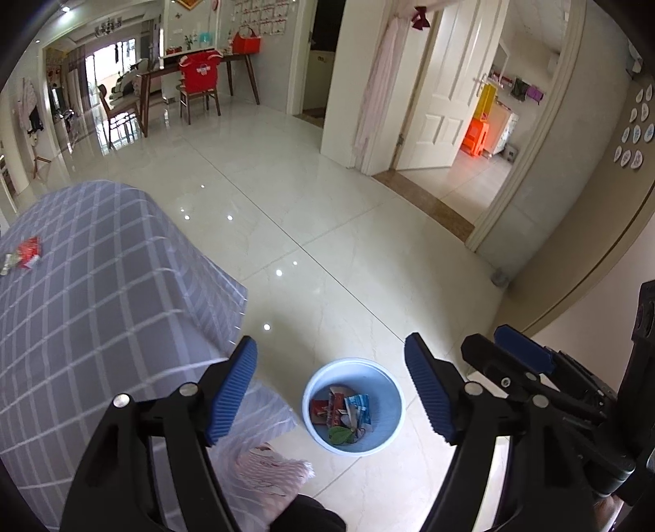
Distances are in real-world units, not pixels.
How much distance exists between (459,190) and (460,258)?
2.795 feet

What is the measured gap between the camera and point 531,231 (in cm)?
97.7

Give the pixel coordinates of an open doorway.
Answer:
[470, 123]

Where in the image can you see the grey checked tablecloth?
(102, 287)

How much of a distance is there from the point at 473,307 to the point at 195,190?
1.67 metres

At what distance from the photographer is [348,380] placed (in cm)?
69.8

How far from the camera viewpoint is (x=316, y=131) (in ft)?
6.64

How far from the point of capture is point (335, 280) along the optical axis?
1.05 meters

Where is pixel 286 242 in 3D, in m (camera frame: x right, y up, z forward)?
(-0.199, 0.141, 1.135)

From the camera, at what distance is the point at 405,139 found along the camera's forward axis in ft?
5.06

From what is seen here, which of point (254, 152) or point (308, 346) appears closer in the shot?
point (308, 346)

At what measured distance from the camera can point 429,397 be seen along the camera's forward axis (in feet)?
0.27

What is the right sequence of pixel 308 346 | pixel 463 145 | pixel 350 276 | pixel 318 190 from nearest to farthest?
pixel 308 346, pixel 350 276, pixel 318 190, pixel 463 145

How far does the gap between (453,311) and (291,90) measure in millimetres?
2517

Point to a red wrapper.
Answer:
(25, 252)

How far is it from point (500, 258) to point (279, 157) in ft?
5.19

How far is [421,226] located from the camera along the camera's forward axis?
137.0cm

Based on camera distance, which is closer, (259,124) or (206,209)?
(206,209)

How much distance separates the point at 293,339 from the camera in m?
0.86

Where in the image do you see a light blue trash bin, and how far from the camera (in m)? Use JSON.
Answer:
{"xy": [354, 407], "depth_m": 0.676}

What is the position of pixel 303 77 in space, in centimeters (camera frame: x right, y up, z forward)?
(-28.0, 203.3, 200.5)
